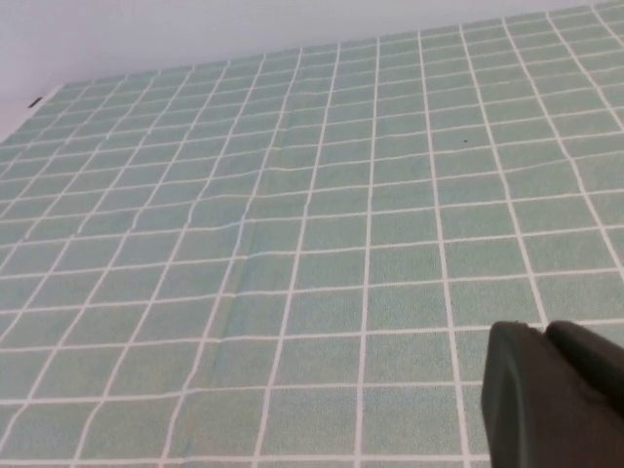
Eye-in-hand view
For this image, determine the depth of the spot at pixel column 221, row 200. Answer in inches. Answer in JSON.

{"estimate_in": 19.5}

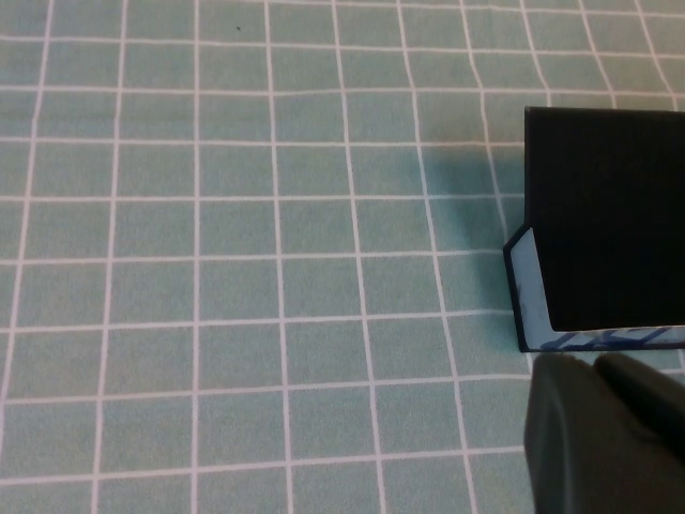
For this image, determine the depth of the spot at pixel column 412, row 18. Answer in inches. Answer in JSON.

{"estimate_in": 18.9}

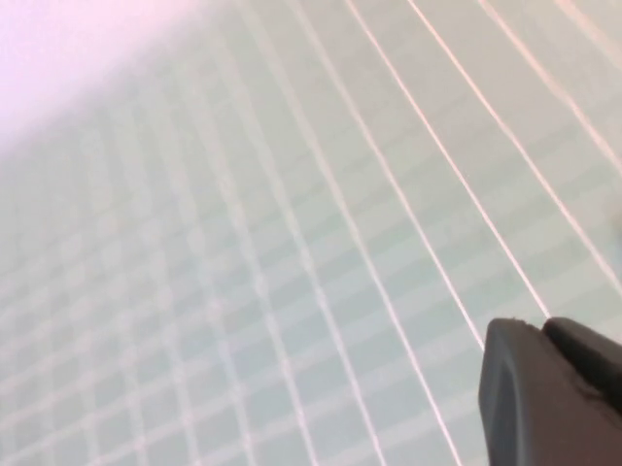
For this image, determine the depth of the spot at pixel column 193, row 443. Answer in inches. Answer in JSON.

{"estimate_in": 18.3}

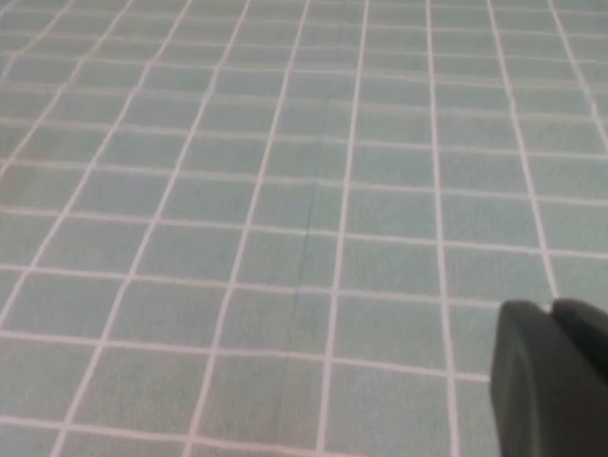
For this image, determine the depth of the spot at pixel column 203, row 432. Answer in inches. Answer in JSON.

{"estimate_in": 10.6}

